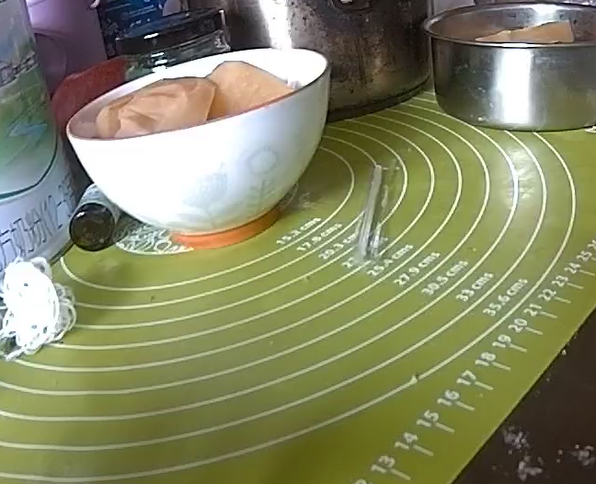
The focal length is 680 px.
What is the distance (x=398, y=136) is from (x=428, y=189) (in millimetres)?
78

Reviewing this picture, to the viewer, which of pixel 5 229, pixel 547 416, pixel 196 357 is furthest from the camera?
pixel 5 229

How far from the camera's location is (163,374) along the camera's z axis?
26.5 centimetres

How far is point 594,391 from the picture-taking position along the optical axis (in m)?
0.216

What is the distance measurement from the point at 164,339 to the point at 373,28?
25.3cm

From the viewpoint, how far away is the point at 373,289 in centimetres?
28.9

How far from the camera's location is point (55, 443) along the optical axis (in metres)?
0.243

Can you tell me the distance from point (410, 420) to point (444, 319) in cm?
5.3

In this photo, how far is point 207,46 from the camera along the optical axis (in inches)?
17.24

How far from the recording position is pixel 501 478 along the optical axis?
19.5 cm

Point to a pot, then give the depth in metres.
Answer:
(315, 14), 0.434 metres

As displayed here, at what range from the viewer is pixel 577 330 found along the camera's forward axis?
0.245 meters

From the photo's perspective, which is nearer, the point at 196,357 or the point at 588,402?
the point at 588,402

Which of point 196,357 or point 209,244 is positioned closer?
point 196,357

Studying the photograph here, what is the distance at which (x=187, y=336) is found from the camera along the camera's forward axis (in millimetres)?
283

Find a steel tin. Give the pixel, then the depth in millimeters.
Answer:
(535, 64), 382 millimeters

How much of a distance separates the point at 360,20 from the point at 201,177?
0.194 metres

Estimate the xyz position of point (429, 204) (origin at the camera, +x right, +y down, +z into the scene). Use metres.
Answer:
(0.062, -0.018, 0.345)

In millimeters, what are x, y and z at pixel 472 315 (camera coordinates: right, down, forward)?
(64, 27, 264)
